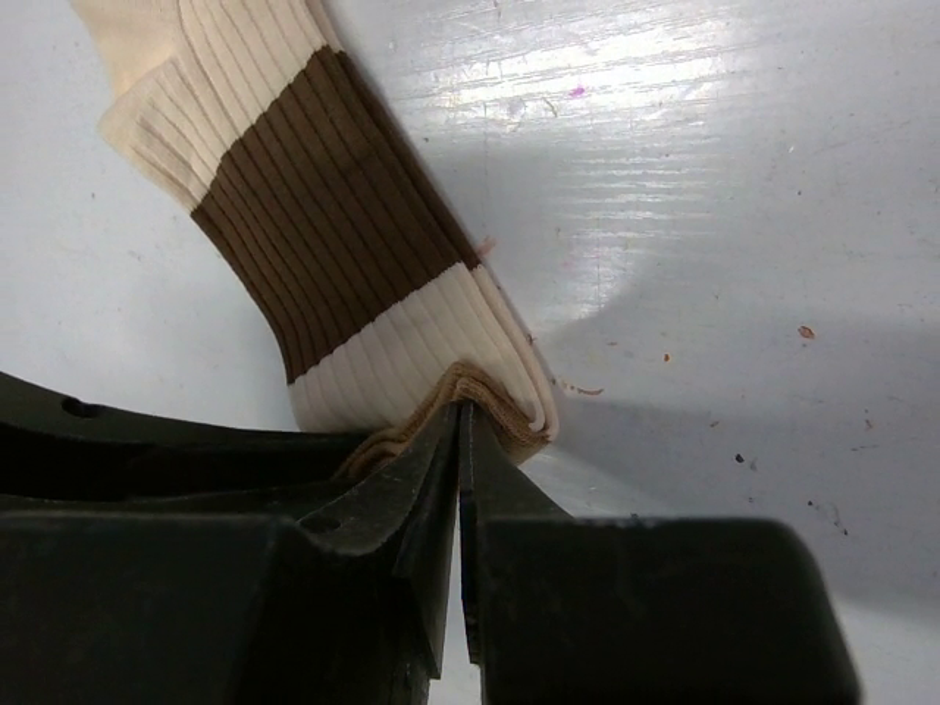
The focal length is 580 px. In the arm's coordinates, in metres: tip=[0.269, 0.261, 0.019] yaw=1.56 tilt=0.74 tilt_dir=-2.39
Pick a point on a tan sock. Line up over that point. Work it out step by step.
Tan sock: at (243, 109)
Where the gripper would land: (486, 404)
Error right in the picture ≈ -0.079 m
Error up in the picture ≈ 0.077 m
Picture right, in the arm's axes = (cos(yaw), sin(yaw)) = (cos(1.56), sin(1.56)) = (0.011, 1.000)
Picture up, in the arm's axes = (-sin(yaw), cos(yaw)) = (-1.000, 0.011)
Move = error right * picture right + error up * picture up = -0.079 * (0.011, 1.000) + 0.077 * (-1.000, 0.011) = (-0.078, -0.078) m
Goal = tip + move = (0.269, 0.261) + (-0.078, -0.078) = (0.191, 0.183) m
Length of the move = sqrt((-0.078)^2 + (-0.078)^2) = 0.110 m
Already lined up (within 0.02 m)? 0.110 >= 0.02, so no
